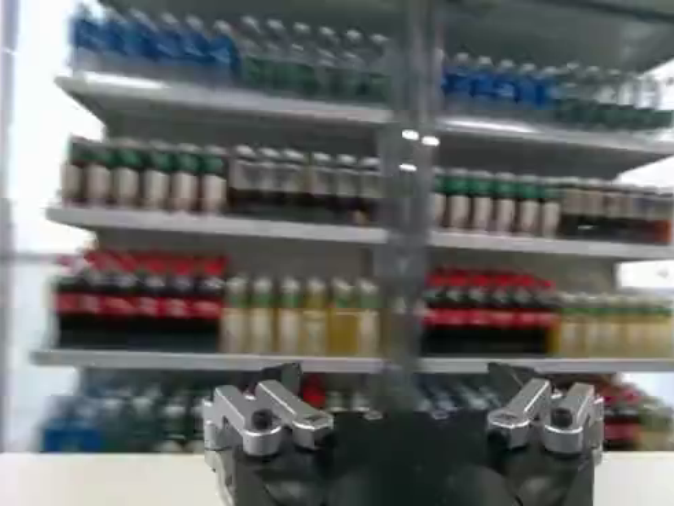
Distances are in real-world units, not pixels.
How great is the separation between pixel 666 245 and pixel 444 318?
0.81 m

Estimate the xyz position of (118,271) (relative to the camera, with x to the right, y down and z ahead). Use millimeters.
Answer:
(-566, 49, 1222)

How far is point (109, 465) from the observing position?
50.0cm

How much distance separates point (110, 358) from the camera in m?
1.18

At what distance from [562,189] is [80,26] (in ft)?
4.70

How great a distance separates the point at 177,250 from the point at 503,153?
3.739 ft

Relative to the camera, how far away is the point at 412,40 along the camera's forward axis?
1209 millimetres

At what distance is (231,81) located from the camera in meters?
1.31

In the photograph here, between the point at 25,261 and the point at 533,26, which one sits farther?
the point at 25,261

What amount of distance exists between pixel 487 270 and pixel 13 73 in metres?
1.46

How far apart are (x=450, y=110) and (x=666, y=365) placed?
1.05m

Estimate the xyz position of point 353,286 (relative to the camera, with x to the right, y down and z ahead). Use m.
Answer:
(0.050, 0.098, 1.316)

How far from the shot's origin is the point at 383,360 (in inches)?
48.88

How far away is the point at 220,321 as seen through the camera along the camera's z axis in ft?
4.10

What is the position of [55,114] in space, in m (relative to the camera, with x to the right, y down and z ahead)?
(-1.011, -0.497, 1.711)

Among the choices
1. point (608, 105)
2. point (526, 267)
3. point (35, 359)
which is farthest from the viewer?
point (526, 267)

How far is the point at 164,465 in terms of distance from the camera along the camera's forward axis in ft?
1.67

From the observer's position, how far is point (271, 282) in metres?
1.31

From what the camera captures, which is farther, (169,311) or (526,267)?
(526,267)

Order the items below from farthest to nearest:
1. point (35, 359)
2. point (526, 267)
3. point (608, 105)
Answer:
point (526, 267), point (608, 105), point (35, 359)

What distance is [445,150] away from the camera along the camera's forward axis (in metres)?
1.51

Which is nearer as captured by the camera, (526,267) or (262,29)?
(262,29)

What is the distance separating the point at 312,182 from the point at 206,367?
57.4 centimetres
